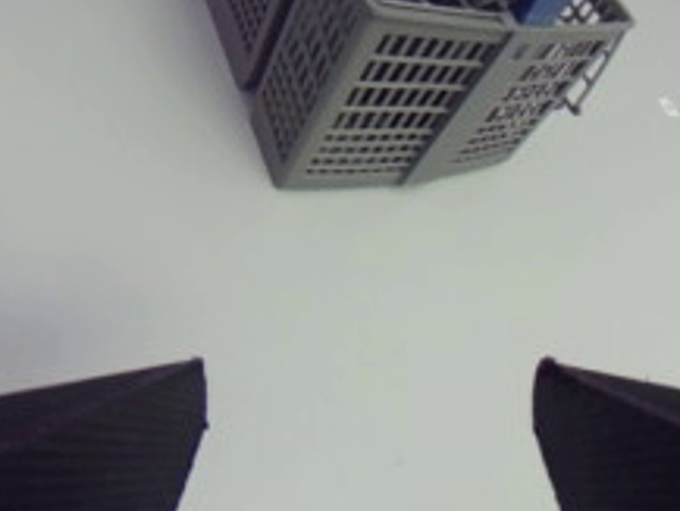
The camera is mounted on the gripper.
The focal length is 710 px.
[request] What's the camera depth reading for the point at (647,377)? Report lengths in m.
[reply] About 0.353 m.
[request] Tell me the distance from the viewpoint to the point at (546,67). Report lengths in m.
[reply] About 0.306 m.
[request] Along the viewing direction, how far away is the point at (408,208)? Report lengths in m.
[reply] About 0.352 m.
